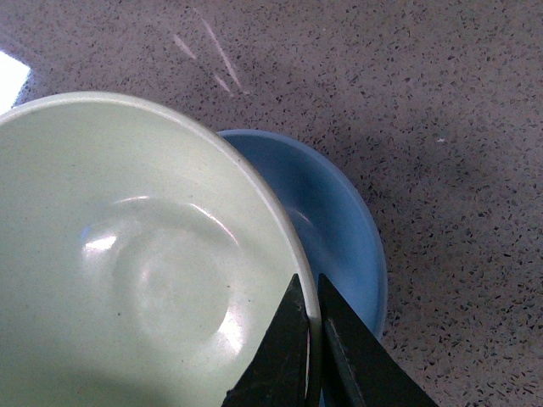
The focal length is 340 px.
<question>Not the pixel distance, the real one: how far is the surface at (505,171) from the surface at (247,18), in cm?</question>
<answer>18.8 cm.</answer>
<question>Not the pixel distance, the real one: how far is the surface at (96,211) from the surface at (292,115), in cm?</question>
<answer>12.6 cm.</answer>
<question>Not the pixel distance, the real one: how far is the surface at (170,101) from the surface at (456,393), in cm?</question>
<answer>24.5 cm.</answer>
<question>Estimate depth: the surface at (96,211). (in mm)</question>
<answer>138 mm.</answer>
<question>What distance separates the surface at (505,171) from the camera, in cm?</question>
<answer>17.0 cm.</answer>
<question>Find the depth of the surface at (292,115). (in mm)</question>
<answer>211 mm.</answer>
